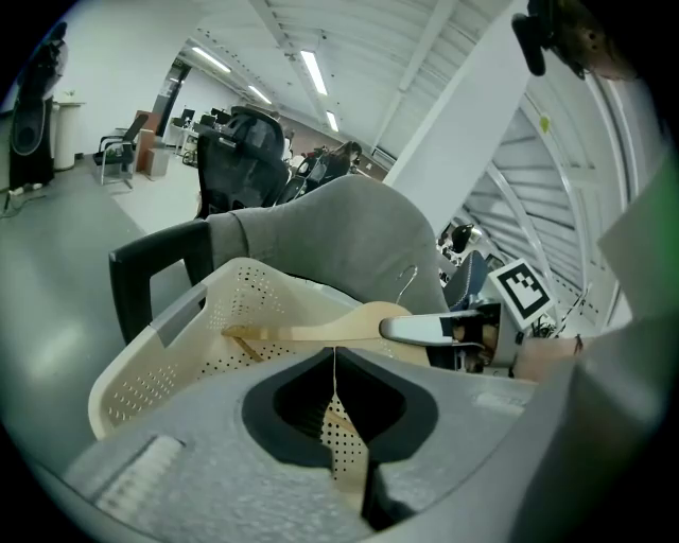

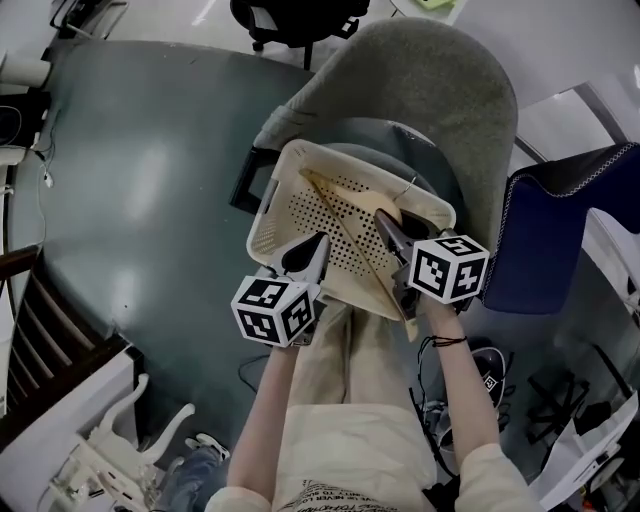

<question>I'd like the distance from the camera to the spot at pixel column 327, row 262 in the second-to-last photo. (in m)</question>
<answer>That's 0.35 metres.</answer>
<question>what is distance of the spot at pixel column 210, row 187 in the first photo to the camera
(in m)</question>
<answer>Estimated at 0.63 metres.</answer>
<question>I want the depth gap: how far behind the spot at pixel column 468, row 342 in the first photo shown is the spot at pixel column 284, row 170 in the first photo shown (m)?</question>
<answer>Estimated 0.40 metres.</answer>
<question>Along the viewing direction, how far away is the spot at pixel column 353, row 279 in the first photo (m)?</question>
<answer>Estimated at 0.38 metres.</answer>
